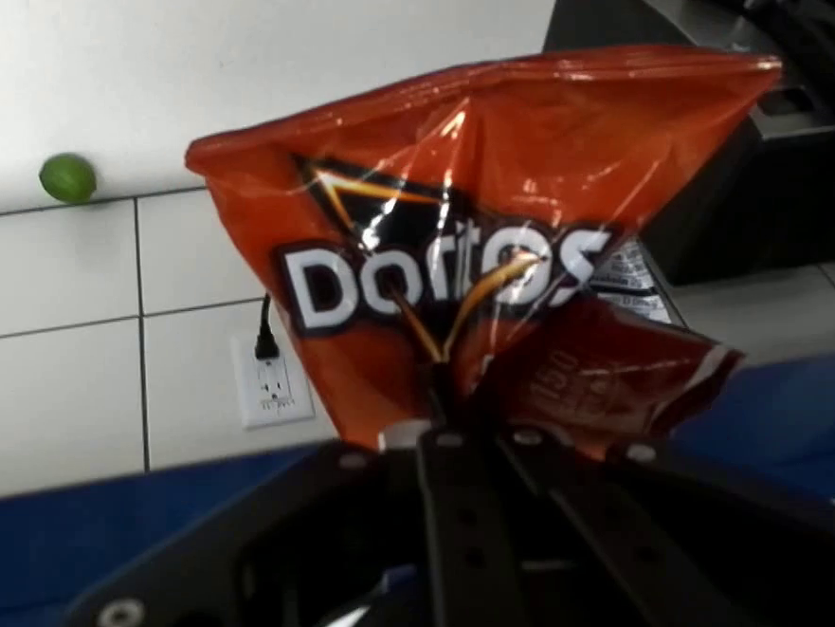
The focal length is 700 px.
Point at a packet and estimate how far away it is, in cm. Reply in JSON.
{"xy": [428, 205], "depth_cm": 13.9}
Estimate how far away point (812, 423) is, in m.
0.333
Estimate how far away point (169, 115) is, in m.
0.816
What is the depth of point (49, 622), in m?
0.276
